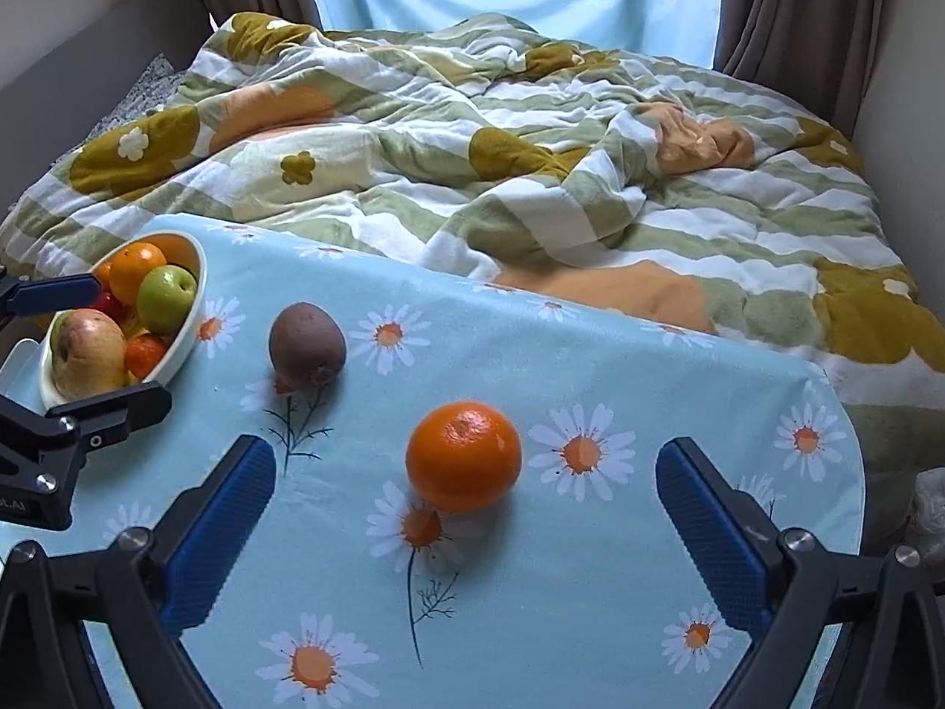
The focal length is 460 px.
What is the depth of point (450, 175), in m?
0.691
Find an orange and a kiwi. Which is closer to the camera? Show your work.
Orange: at (462, 451), depth ~ 20.6 cm
Kiwi: at (309, 351), depth ~ 26.3 cm
Comparison: 20.6 < 26.3
Closer to the camera: orange
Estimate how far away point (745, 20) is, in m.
0.856
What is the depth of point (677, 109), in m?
0.730
